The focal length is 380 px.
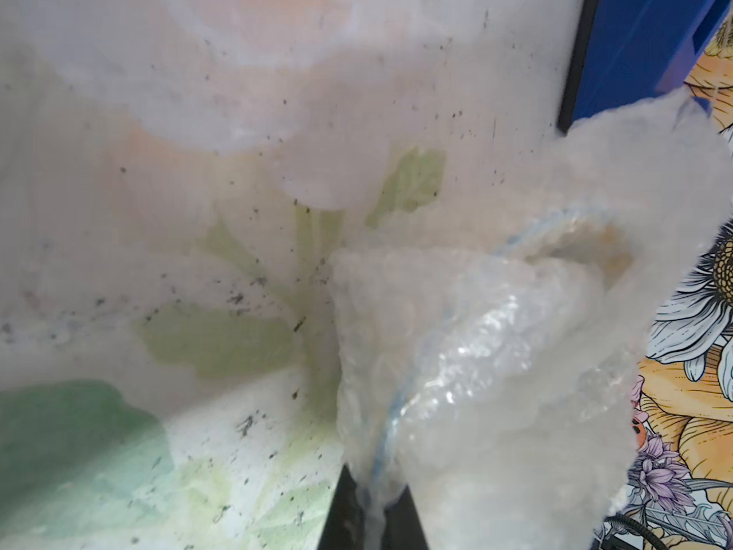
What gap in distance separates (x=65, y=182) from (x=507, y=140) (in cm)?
16.5

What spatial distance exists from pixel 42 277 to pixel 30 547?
0.052 metres

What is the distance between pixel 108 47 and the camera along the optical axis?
0.211 ft

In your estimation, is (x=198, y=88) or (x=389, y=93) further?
(x=389, y=93)

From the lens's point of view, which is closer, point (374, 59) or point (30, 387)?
point (30, 387)

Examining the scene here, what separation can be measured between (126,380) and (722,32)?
27.68 inches

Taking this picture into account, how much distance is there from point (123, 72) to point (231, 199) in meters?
0.029

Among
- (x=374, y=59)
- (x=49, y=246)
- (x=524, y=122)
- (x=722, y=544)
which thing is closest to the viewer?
(x=49, y=246)

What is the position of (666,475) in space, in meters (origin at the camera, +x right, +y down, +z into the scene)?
(0.480, 0.299, 0.608)

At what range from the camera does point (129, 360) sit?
3.23 inches

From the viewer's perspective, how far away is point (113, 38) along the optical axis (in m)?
0.064

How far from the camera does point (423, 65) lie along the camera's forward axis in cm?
12.1

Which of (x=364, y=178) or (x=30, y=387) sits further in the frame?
(x=364, y=178)

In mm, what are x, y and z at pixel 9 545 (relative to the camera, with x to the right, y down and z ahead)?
(-68, 48, 76)

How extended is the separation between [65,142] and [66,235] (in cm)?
1.5

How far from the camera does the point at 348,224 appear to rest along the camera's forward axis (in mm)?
115

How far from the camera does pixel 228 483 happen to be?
0.110 metres

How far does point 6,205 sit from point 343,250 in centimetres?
7.4

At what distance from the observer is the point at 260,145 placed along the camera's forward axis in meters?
0.089

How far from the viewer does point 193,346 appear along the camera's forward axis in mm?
91

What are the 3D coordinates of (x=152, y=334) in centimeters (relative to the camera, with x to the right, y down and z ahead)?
(-4.6, 1.2, 8.4)

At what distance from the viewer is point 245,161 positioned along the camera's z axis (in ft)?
0.289

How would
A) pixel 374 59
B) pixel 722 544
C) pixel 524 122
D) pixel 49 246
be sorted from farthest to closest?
pixel 722 544, pixel 524 122, pixel 374 59, pixel 49 246
